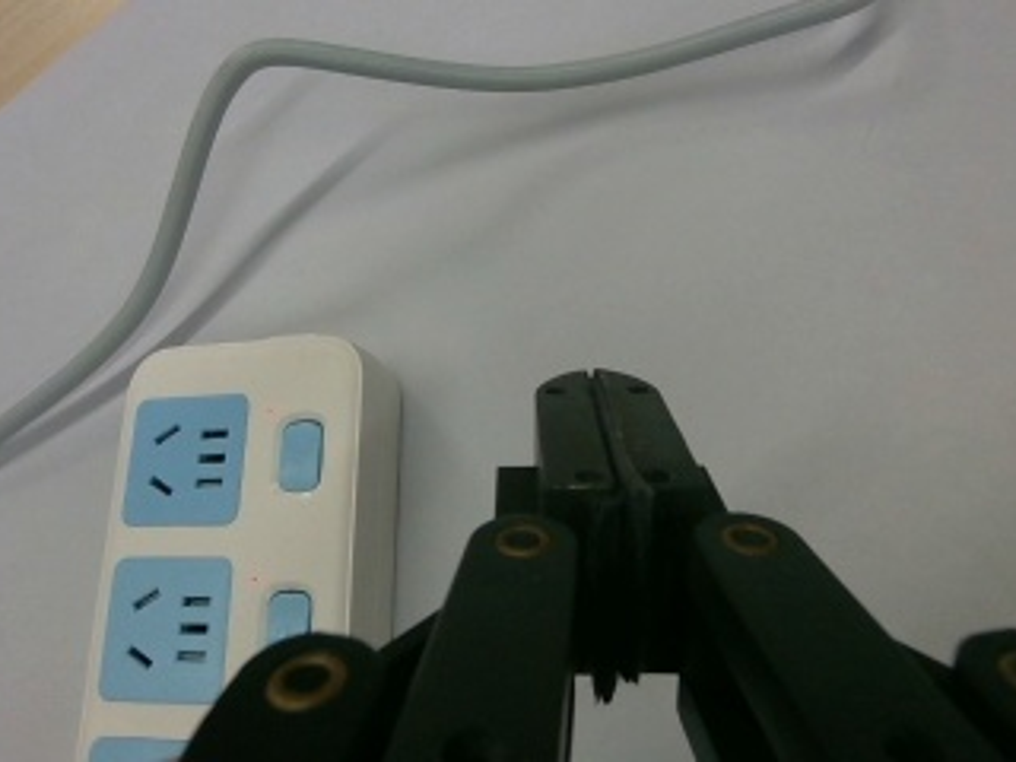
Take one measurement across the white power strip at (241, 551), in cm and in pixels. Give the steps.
Real span: about 7.4 cm
Edges: (108, 536), (391, 570)
Span in the image = sqrt((391 - 108)^2 + (570 - 536)^2) = 285 px
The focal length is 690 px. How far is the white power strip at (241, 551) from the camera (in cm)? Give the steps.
Depth = focal length * real span / span in the image = 690 * 7.4 / 285 = 17.9 cm
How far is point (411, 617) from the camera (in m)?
0.187
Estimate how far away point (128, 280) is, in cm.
23.8
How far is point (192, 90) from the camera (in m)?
0.256
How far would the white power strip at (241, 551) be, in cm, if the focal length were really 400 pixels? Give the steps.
Depth = focal length * real span / span in the image = 400 * 7.4 / 285 = 10.4 cm
